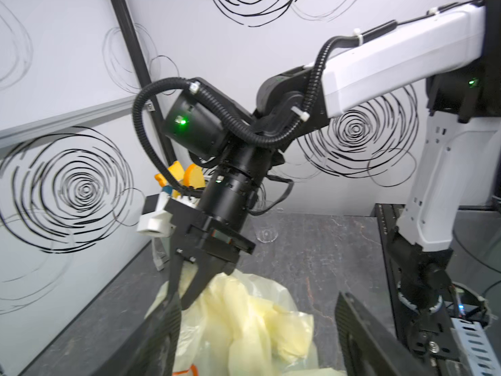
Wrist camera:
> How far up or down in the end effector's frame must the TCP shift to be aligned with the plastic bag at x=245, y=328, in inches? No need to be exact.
The gripper should go 4 in down.
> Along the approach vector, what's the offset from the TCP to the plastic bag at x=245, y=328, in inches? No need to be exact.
2 in ahead.
